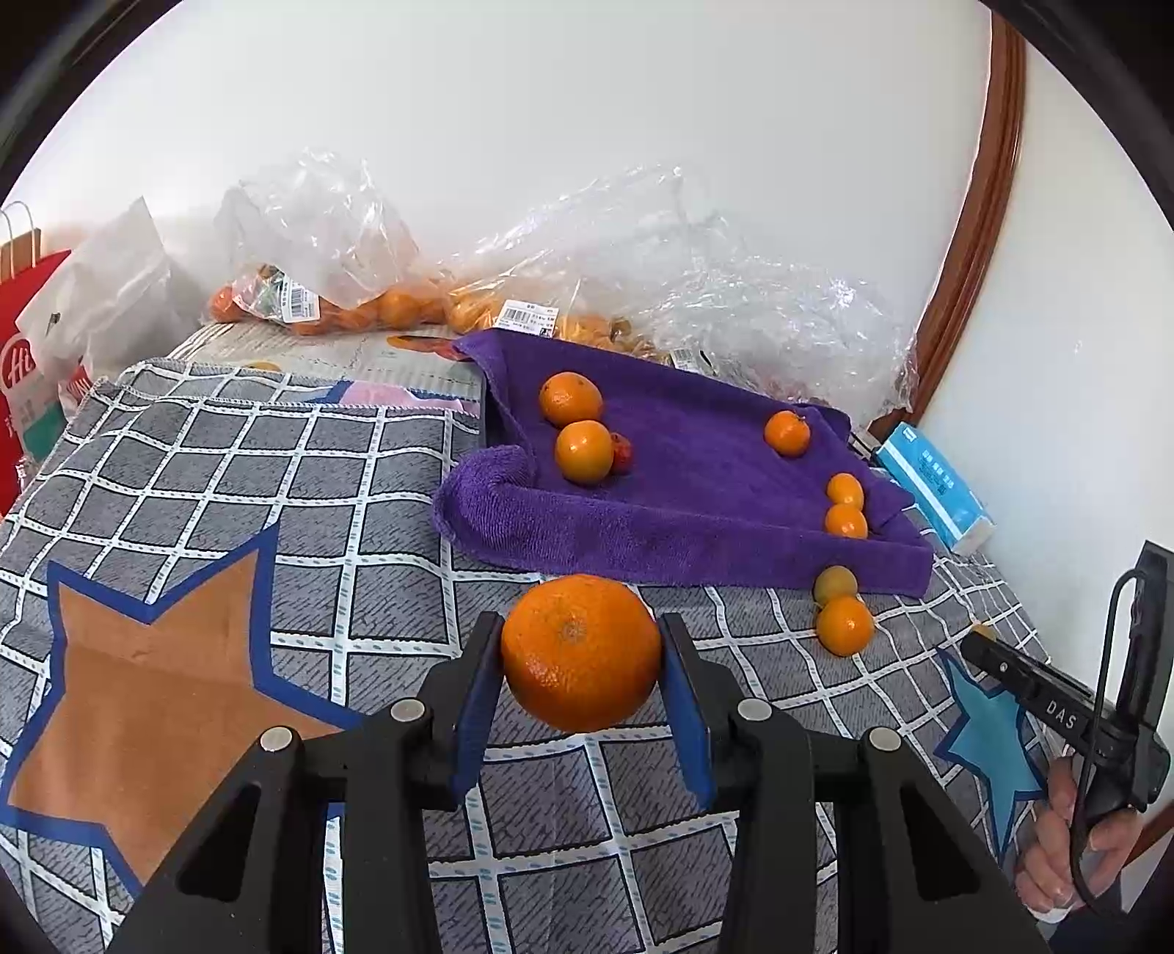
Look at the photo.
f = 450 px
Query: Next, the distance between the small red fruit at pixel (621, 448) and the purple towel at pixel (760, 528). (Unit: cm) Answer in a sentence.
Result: The actual distance between the small red fruit at pixel (621, 448) and the purple towel at pixel (760, 528) is close to 9.3 cm.
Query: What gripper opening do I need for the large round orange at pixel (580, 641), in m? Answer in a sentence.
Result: The estimated width of the large round orange at pixel (580, 641) is 0.037 m.
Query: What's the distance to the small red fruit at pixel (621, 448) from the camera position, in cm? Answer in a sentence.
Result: The small red fruit at pixel (621, 448) sits 26.1 cm from the camera.
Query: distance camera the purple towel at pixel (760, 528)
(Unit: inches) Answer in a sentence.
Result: Seen from the camera, the purple towel at pixel (760, 528) lies at a depth of 8.3 in.
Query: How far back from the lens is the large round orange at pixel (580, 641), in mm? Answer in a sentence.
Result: From where the picture was taken, the large round orange at pixel (580, 641) is about 95 mm away.
